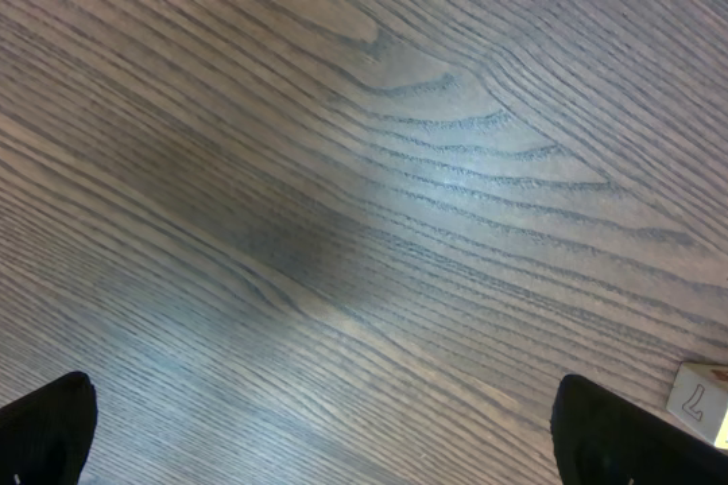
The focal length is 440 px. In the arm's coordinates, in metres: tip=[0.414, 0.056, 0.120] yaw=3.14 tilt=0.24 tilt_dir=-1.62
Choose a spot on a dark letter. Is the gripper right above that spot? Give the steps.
Dark letter: pixel (708, 403)
Spot straight below the gripper: (314, 255)
Offset right in the image ≈ 0.194 m
Offset up in the image ≈ -0.068 m
Image right, in the arm's axes = (cos(yaw), sin(yaw)) = (cos(3.14), sin(3.14)) = (-1.000, 0.002)
Image up, in the arm's axes = (-sin(yaw), cos(yaw)) = (-0.002, -1.000)
Move = offset right · image right + offset up · image up = 0.194 · (-1.000, 0.002) + (-0.068) · (-0.002, -1.000) = (-0.194, 0.068) m
New position = tip + move = (0.414, 0.056) + (-0.194, 0.068) = (0.220, 0.124) m
Length of the move = √((-0.194)² + 0.068²) = 0.206 m
Lined up (within 0.02 m)? 0.206 ≥ 0.02, so no
